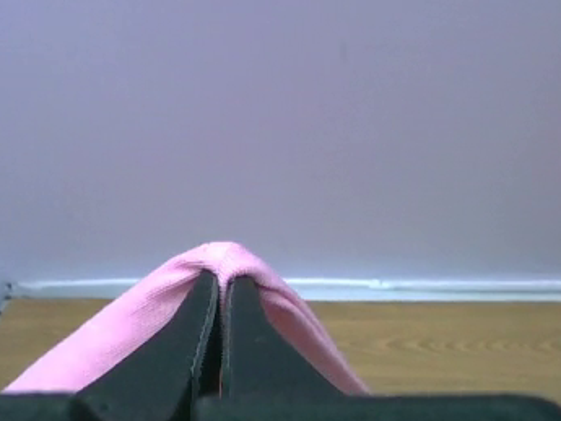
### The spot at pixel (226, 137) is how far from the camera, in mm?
717

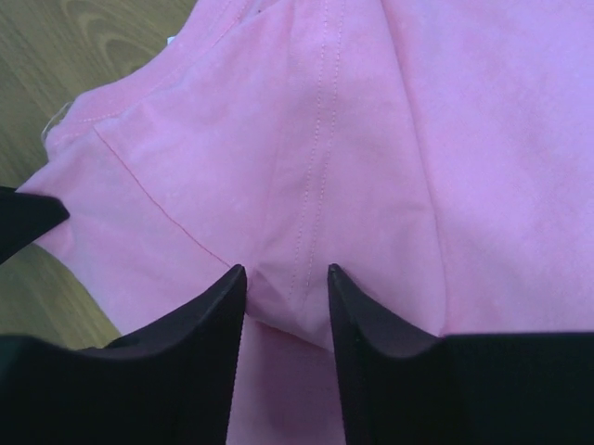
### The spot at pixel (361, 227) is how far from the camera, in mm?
144

